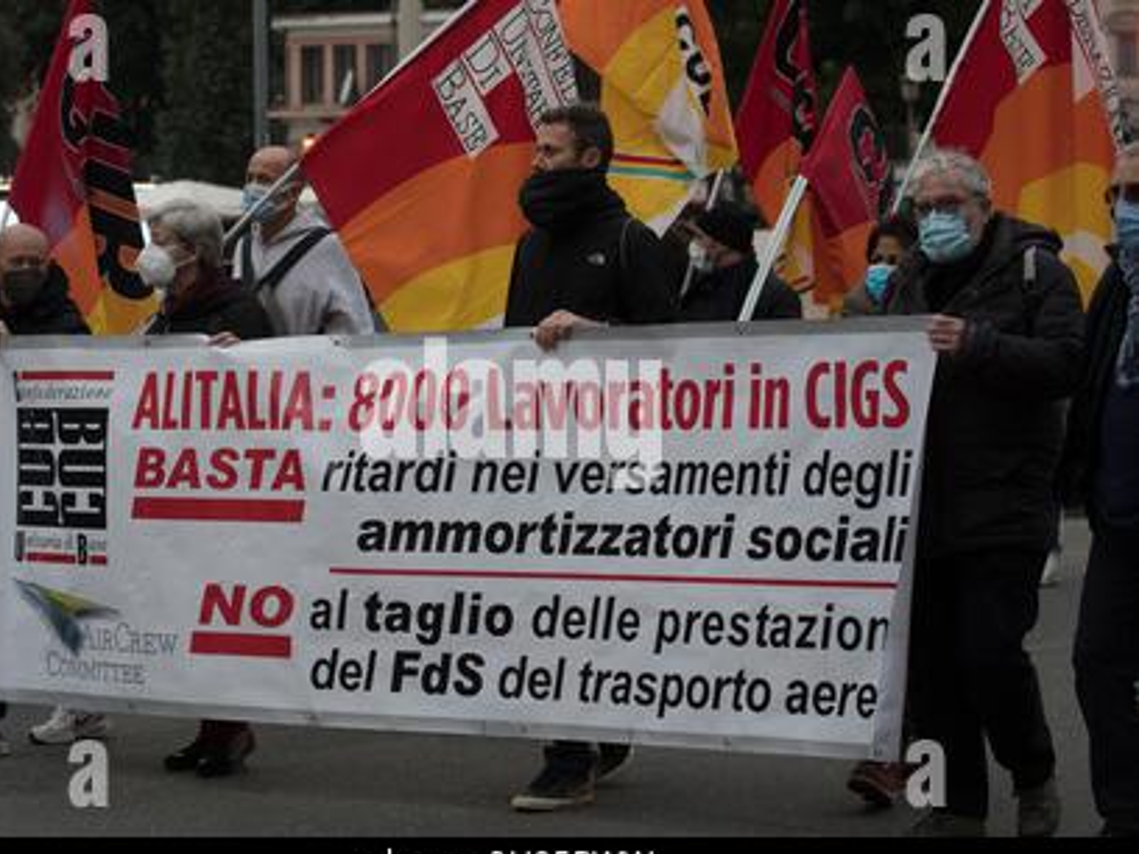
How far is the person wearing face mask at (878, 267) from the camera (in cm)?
2160.9
